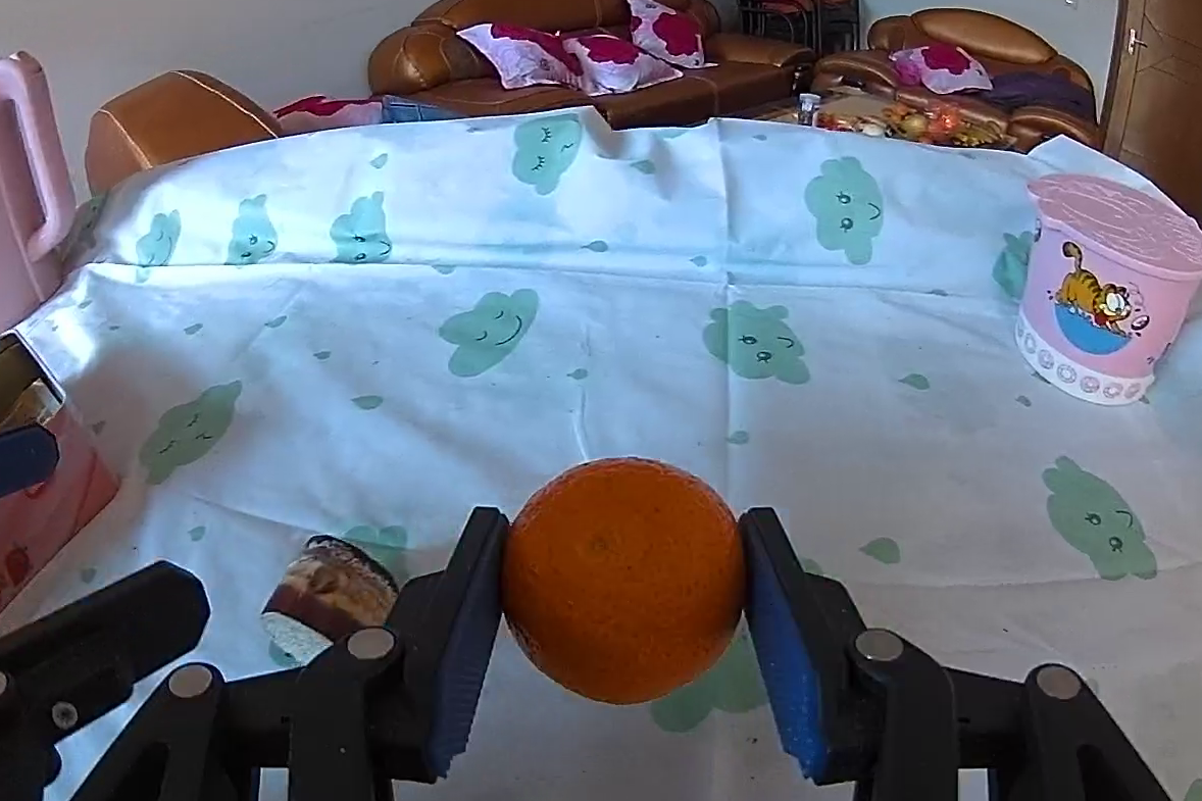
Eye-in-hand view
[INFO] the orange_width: 0.042 m
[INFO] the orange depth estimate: 0.098 m
